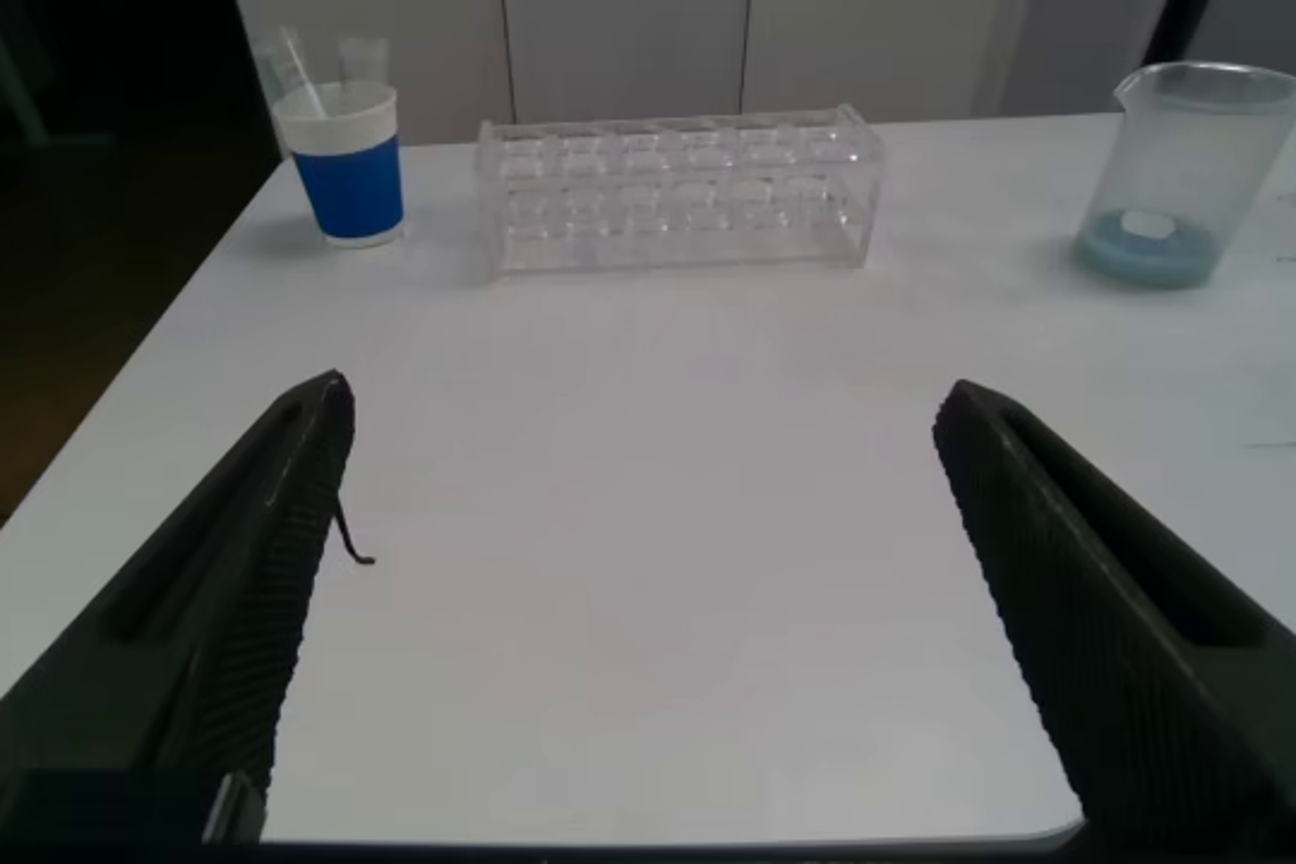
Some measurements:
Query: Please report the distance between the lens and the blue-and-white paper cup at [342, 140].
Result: approximately 18.9in
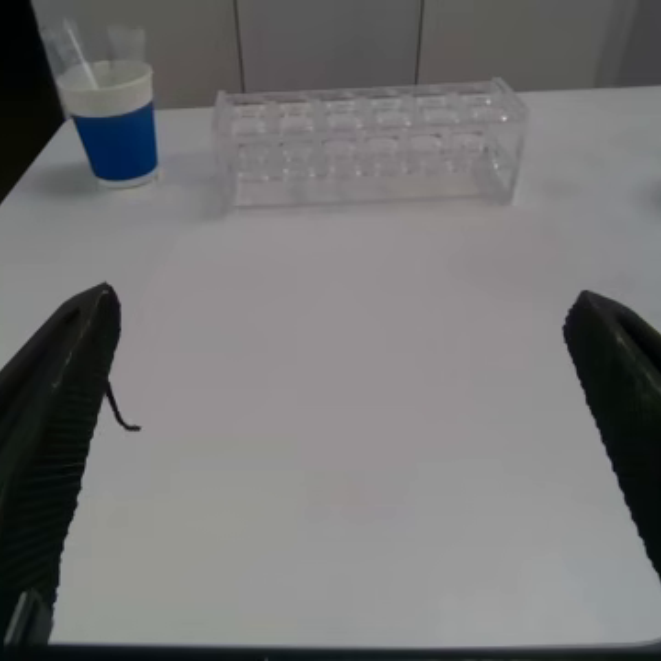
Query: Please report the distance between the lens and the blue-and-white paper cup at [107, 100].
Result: approximately 18.7in
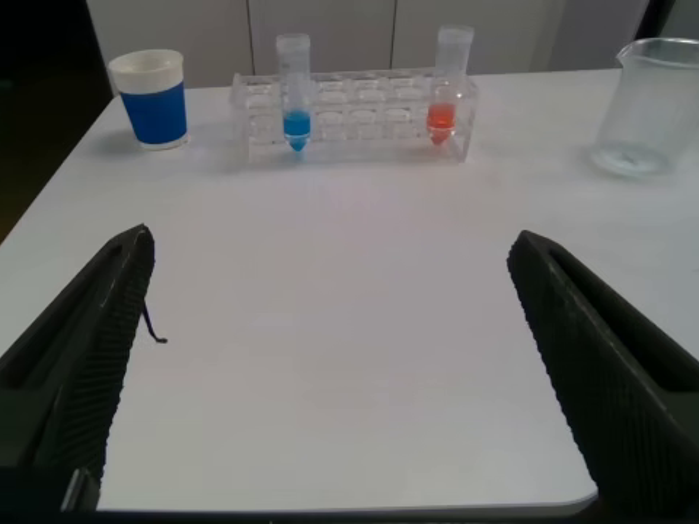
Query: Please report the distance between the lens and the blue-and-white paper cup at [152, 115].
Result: approximately 20.0in
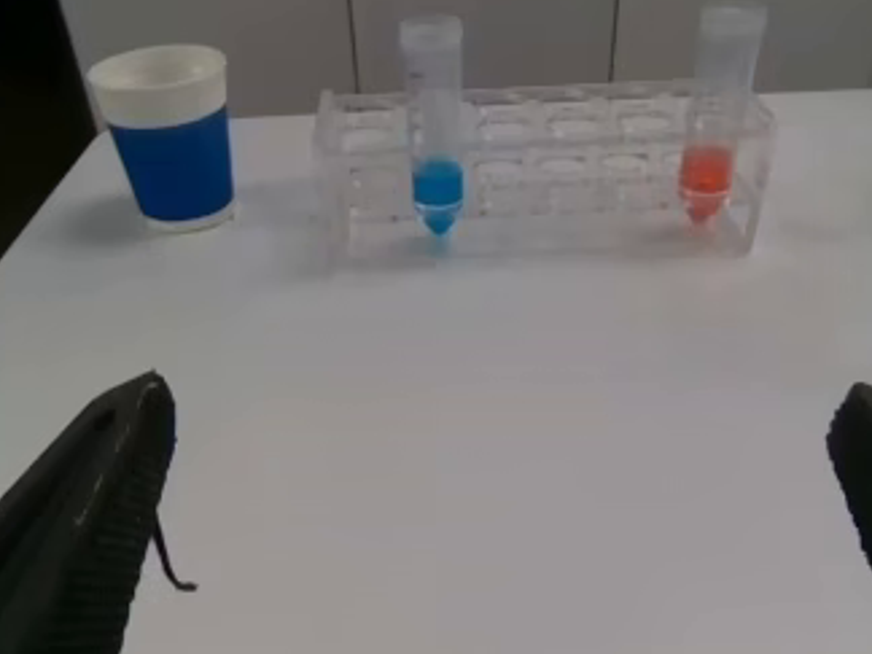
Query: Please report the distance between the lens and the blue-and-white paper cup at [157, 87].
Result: approximately 18.4in
